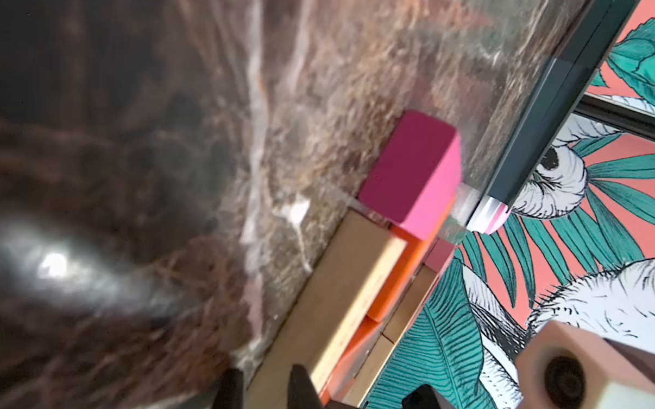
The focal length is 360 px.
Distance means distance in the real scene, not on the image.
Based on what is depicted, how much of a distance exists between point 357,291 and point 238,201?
54 millimetres

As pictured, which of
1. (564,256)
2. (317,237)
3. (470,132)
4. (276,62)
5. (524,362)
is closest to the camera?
(276,62)

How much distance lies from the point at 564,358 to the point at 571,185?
30.72 inches

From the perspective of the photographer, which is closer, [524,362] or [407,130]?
[407,130]

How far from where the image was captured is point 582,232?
815 millimetres

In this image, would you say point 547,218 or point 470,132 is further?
point 547,218

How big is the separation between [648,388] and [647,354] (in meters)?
0.025

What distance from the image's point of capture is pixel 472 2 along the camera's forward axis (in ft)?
0.358

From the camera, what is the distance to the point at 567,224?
0.824m

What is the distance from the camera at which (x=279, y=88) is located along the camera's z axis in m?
0.054

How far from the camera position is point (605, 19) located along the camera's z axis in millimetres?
414

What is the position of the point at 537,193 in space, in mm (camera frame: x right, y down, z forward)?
(419, -27, 844)

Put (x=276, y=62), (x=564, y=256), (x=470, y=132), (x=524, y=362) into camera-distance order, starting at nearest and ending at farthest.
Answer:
(x=276, y=62), (x=524, y=362), (x=470, y=132), (x=564, y=256)

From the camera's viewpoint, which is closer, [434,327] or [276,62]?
[276,62]

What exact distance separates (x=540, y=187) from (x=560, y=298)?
206mm

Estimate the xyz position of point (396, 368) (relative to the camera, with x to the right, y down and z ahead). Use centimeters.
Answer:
(14.0, 33.5, 87.4)

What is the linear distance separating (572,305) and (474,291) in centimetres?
16.2

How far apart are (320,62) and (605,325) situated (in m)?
0.911

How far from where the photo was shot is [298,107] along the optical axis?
61mm

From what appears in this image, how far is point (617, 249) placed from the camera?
0.797 meters

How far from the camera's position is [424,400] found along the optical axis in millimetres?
210

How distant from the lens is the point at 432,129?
10.2 cm

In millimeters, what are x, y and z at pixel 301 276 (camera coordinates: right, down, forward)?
(-8, 18, 102)
